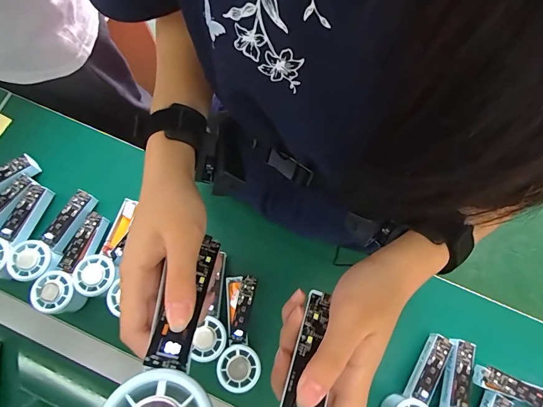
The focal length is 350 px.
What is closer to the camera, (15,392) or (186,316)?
(186,316)

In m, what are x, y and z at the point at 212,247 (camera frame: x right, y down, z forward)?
(-0.042, 0.032, 0.250)

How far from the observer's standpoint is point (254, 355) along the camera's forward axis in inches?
18.23

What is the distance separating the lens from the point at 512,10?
128 mm

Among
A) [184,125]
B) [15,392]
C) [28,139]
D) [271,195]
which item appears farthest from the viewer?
[28,139]

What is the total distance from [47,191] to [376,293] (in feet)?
1.74

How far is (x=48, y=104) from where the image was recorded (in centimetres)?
64.4

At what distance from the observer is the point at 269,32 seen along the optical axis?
0.18m

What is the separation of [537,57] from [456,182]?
6.5cm

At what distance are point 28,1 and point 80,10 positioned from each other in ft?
0.32

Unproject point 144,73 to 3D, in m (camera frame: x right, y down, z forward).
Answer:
(-0.301, -0.307, 0.822)

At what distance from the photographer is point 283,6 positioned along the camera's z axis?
174 mm

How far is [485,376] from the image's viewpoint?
47.7 centimetres

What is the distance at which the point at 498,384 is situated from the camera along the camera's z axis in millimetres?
468

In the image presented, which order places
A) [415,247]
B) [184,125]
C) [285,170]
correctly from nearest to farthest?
[415,247], [184,125], [285,170]

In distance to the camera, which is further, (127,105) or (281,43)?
(127,105)

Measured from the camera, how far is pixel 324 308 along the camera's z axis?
235mm

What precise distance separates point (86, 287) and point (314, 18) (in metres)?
0.46

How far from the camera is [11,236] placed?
0.50m

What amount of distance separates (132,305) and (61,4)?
21.74 inches

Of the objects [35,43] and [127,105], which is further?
[127,105]

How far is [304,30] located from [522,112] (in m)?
0.11

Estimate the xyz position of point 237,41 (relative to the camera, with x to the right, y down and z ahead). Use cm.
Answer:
(-1.9, -9.2, 19.7)
